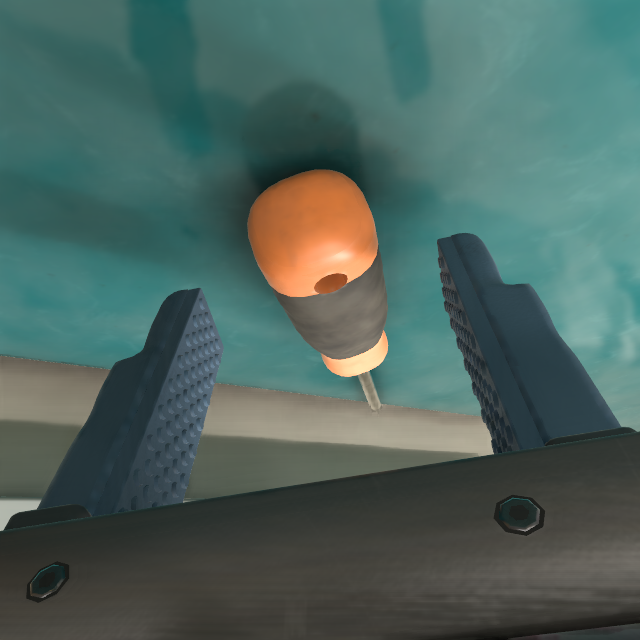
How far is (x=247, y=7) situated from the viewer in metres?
0.113

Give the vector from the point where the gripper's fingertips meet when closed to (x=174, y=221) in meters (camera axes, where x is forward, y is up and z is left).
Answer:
(0.015, 0.022, 0.043)

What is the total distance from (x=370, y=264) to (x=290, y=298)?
23 mm

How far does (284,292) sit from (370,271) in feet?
0.076

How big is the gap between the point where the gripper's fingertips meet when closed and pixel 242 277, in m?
0.054

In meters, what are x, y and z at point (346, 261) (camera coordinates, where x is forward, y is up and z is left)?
(0.141, 0.014, -0.006)

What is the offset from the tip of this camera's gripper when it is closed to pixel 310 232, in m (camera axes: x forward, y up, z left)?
(-0.014, 0.014, 0.003)

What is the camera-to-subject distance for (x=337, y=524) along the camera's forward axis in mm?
61

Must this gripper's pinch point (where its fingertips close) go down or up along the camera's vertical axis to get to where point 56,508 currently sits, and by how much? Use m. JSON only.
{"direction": "down", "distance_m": 0.034}

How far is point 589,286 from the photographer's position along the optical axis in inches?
9.20

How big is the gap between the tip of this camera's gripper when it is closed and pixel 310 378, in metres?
0.138

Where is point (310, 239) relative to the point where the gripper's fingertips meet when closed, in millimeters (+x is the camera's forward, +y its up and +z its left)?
(-15, 13, 3)

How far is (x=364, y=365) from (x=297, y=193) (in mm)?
91

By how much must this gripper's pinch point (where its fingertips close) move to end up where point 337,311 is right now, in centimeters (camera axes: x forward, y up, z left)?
(0.9, -0.4, -0.4)

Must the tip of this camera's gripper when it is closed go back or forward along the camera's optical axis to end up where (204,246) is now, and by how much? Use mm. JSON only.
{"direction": "forward", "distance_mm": 27}

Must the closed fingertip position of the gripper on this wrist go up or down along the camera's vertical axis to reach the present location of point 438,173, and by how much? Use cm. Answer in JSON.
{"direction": "up", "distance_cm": 3.5}

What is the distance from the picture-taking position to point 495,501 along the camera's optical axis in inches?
2.32

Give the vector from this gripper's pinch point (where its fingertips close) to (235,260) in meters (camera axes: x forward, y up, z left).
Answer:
(0.036, 0.013, 0.028)

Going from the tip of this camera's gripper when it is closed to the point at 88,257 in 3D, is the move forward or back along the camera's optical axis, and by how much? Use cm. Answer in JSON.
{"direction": "forward", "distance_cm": 2.5}

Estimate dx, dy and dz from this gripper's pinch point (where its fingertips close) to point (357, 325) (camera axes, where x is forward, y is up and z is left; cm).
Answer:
(2.3, -0.8, -1.0)
